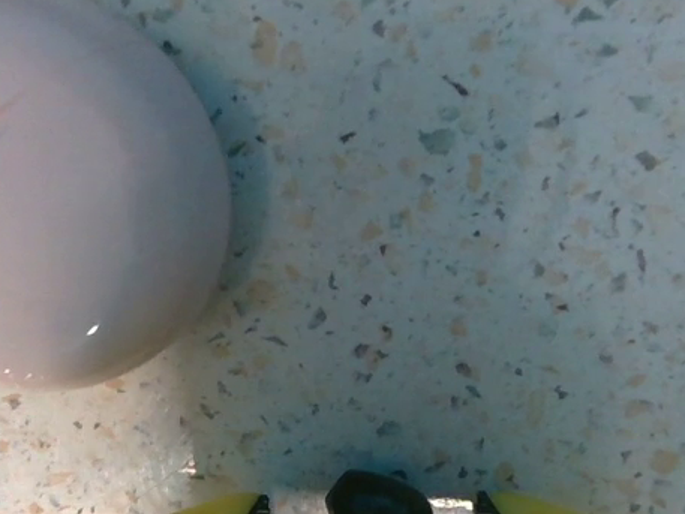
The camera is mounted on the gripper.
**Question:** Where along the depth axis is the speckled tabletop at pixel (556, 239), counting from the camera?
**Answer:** 0.080 metres

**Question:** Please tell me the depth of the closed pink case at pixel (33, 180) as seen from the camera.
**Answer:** 0.066 metres

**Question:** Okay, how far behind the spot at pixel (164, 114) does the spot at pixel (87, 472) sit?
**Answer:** 0.030 metres

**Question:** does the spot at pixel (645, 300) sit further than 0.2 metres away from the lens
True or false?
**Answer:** false

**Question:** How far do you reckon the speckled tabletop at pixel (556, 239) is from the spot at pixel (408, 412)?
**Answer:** 0.033 metres

